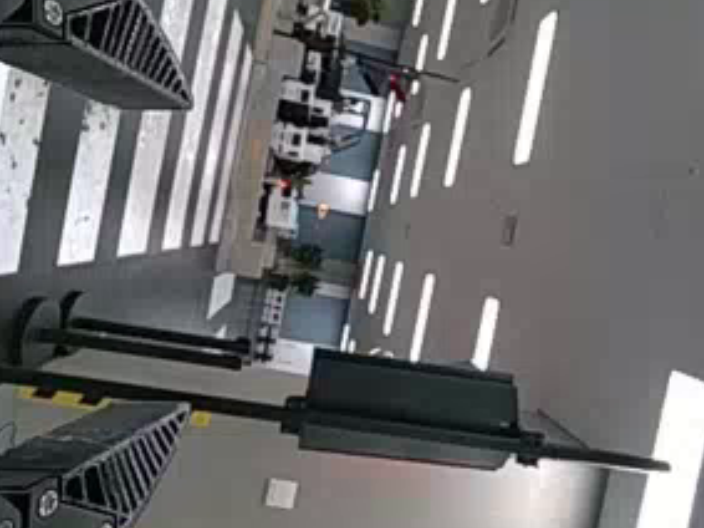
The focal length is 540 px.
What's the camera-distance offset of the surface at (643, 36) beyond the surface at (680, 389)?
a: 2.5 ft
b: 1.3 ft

a

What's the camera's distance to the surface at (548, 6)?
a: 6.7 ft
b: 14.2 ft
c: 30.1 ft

b

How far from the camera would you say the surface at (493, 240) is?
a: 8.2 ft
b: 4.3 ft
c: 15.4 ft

c

